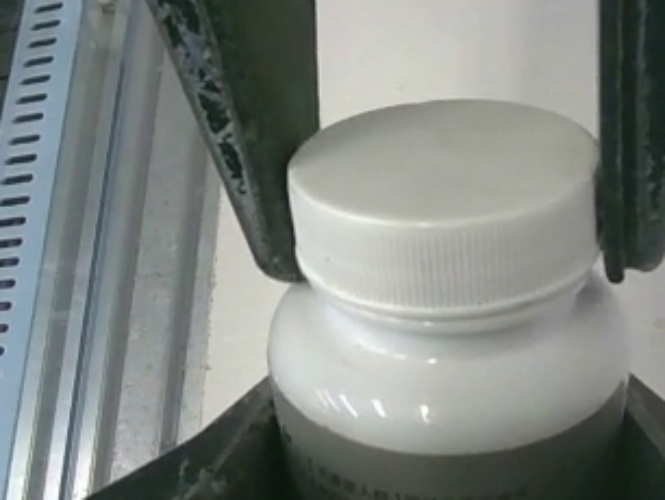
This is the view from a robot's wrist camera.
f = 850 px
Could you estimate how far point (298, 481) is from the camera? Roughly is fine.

0.12 m

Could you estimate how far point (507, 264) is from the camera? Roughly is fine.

0.09 m

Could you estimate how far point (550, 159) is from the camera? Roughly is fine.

0.10 m

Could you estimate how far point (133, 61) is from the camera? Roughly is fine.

0.44 m

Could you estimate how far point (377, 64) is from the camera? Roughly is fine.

0.39 m

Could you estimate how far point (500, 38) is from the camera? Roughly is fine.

0.37 m

